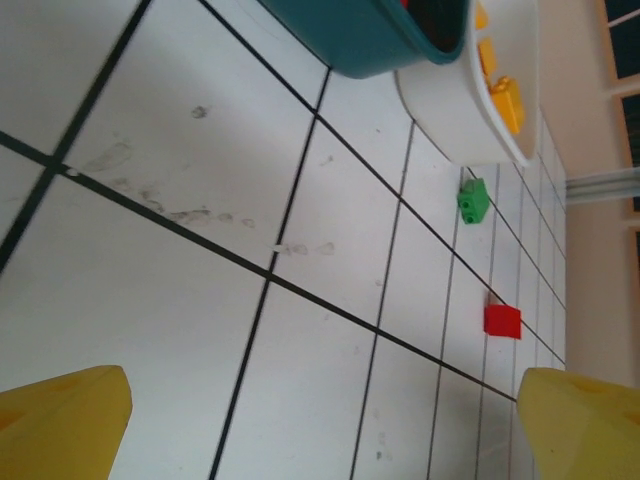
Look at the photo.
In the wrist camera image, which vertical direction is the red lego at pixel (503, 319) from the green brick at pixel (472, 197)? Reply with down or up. Down.
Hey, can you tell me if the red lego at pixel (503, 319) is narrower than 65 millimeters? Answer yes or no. Yes.
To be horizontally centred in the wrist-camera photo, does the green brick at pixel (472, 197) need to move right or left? Left.
